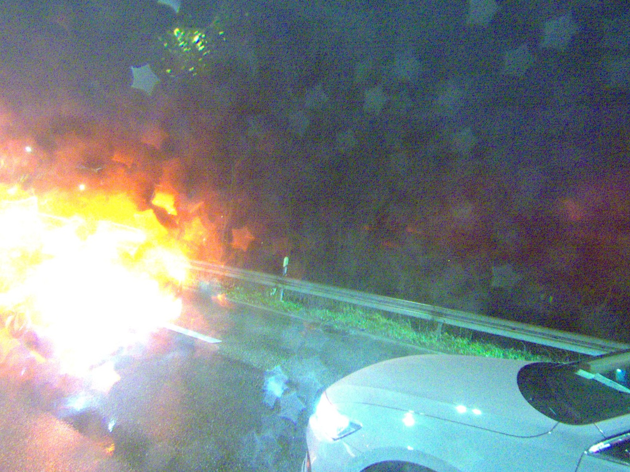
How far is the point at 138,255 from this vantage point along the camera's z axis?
4.71 meters

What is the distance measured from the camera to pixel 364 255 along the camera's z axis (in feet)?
49.6

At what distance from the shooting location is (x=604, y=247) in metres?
13.6

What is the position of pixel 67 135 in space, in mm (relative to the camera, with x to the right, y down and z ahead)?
(-20857, -8153, 32279)

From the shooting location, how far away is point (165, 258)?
496 cm

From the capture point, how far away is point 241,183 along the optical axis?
17.5 meters

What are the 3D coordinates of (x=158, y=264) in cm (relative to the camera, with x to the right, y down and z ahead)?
(-197, 35, 483)

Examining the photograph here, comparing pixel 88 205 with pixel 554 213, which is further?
pixel 88 205

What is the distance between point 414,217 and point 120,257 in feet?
33.8

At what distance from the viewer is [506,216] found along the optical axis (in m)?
27.9

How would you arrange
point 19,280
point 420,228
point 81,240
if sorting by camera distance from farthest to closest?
point 420,228
point 19,280
point 81,240

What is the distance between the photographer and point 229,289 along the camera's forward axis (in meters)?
11.3

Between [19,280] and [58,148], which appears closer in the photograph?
[19,280]

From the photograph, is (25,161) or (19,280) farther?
(25,161)

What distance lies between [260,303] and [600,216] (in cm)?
1199

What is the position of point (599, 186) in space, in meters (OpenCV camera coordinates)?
(9.21, -1.54, 12.91)

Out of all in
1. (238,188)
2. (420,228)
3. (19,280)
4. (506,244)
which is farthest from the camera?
(506,244)

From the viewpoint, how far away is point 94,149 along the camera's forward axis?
34.8 m

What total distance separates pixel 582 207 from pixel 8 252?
15940 millimetres

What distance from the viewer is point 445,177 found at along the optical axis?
43.8 feet

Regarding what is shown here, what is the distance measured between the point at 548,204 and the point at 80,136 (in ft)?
119

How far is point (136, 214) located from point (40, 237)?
1645 centimetres

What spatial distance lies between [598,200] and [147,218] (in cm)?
1815
